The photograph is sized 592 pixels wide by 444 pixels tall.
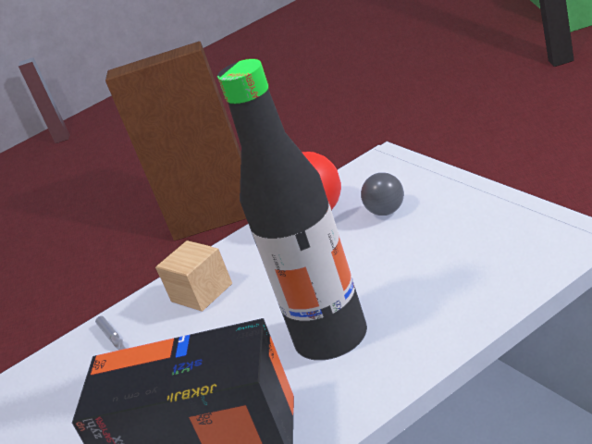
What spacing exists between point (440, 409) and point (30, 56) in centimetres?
340.4

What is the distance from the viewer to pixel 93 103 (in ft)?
13.619

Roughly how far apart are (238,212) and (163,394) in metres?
2.261

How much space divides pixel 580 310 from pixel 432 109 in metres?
2.395

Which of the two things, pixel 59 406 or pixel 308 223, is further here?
pixel 59 406

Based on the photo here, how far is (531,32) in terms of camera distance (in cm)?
342.7

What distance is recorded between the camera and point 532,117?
9.426 ft

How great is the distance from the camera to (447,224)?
78.9 cm

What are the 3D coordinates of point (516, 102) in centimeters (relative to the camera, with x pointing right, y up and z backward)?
(73.6, 40.0, -299.3)

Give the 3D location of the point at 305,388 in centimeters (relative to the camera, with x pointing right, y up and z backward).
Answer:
(0.7, -12.3, -66.2)

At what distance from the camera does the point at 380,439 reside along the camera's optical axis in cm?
61.3

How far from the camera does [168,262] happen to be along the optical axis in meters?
0.788

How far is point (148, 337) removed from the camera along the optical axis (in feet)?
2.542

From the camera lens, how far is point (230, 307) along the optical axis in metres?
0.777

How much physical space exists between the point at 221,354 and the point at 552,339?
386mm

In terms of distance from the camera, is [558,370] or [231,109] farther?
[558,370]
